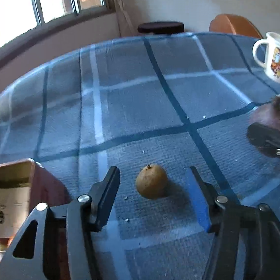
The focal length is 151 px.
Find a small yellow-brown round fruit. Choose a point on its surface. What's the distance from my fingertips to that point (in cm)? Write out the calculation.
Where the fingertips would meet: at (151, 170), depth ≈ 13.1 cm
Small yellow-brown round fruit: at (151, 181), depth ≈ 10.9 cm
Ahead = object depth - fingertip depth = 10.9 - 13.1 = -2.2 cm
Right of the fingertips ≈ 0.0 cm
Down from the fingertips ≈ 0.4 cm
Total distance = √(ahead² + right² + down²) = √((-2.2)² + 0.0² + 0.4²) = 2.2 cm
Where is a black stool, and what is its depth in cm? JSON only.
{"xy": [161, 27], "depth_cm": 153.1}
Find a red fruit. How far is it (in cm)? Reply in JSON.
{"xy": [274, 118], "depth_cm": 8.8}
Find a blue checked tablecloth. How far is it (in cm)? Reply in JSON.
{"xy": [140, 99], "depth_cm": 20.1}
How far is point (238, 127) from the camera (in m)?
0.16
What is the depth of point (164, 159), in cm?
14.1
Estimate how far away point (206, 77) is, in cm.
23.4
